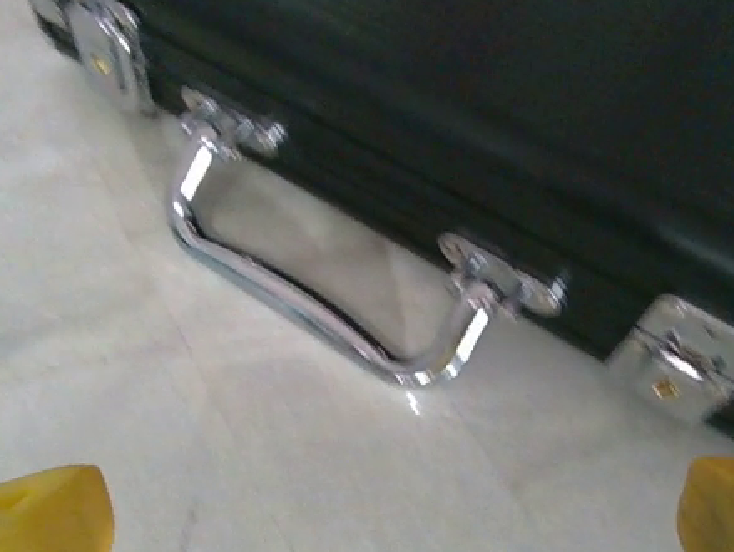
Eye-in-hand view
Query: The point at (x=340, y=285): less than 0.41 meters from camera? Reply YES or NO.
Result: YES
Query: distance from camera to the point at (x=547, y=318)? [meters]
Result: approximately 0.190 meters
